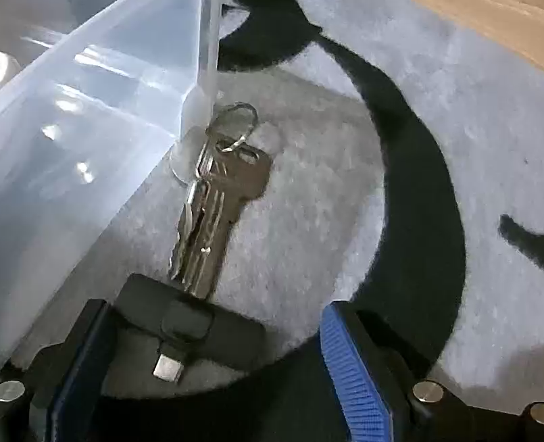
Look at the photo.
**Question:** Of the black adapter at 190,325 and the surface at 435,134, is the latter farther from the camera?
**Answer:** Yes.

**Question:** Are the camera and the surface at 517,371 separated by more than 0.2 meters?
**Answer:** No.

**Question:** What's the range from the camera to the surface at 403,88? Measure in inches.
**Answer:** 7.3

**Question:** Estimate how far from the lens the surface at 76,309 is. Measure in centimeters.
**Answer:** 11.4

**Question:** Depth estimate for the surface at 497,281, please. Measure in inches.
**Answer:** 5.5

